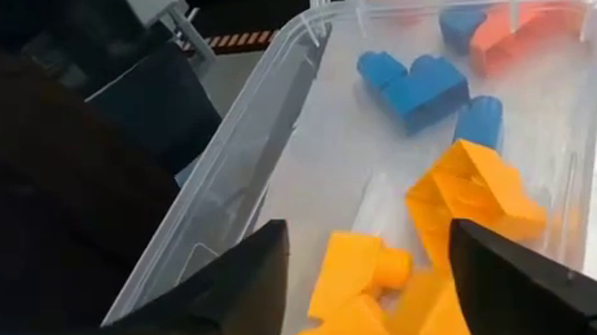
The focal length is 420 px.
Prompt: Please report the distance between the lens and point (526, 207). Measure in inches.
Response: 9.7

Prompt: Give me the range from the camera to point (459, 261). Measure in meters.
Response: 0.095

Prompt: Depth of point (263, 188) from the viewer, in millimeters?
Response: 408

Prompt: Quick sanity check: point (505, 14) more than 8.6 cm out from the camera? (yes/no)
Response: Yes

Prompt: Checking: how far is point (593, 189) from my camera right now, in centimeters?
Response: 14.0

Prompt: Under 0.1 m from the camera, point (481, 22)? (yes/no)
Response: No

